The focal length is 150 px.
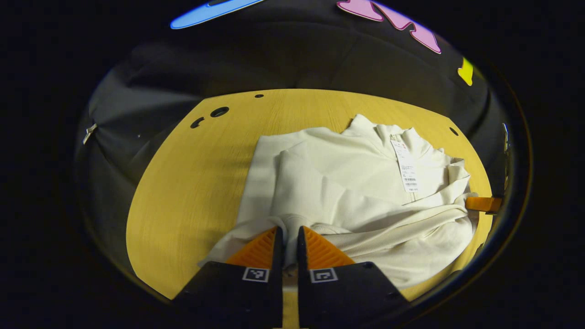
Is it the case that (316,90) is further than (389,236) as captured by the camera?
Yes

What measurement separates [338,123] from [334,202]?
7.79 inches

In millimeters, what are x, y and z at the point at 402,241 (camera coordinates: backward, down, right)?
(-119, 104, 137)

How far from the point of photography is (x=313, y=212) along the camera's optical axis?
0.508ft

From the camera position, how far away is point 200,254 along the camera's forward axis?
0.132 metres

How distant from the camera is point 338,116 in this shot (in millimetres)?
298

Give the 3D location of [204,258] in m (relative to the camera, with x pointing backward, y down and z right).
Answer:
(-0.128, 0.133, -0.113)

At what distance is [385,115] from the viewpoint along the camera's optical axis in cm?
30.8

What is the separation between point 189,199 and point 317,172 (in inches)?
7.99

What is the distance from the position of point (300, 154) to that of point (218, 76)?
390mm

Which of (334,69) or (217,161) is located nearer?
(217,161)

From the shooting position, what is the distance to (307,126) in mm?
279

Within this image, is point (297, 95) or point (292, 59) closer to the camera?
point (292, 59)

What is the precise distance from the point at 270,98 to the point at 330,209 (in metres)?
0.361

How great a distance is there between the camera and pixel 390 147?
0.743 feet

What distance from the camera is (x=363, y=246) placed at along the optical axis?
12.1cm

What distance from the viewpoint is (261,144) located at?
0.238 metres

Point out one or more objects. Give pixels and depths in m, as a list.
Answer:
- paper tag [406, 171]: 0.195 m
- wooden table [196, 183]: 0.204 m
- cream garment [347, 183]: 0.189 m
